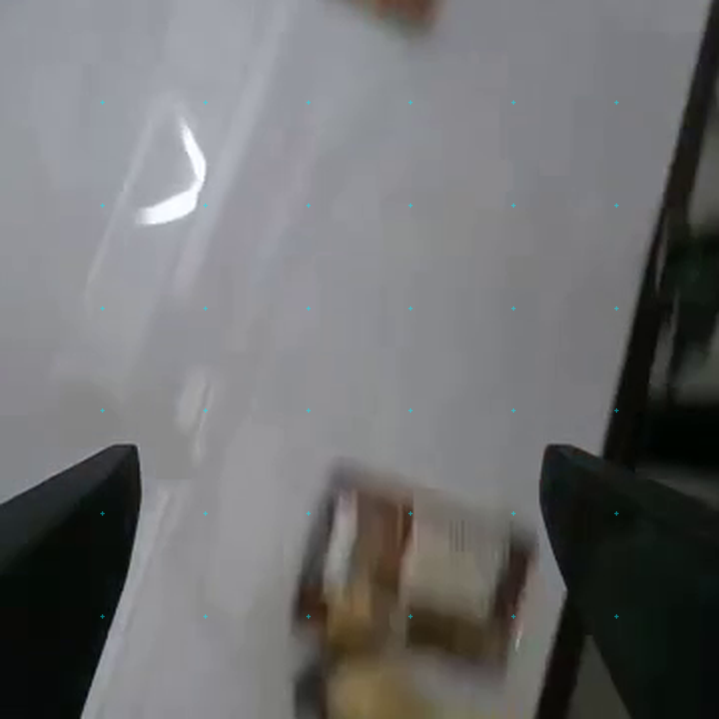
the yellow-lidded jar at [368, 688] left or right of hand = right
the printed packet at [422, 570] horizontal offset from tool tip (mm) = right 59
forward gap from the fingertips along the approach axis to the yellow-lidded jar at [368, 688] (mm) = 119
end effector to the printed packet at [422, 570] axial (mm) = 181
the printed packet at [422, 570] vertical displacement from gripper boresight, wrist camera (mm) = down 158
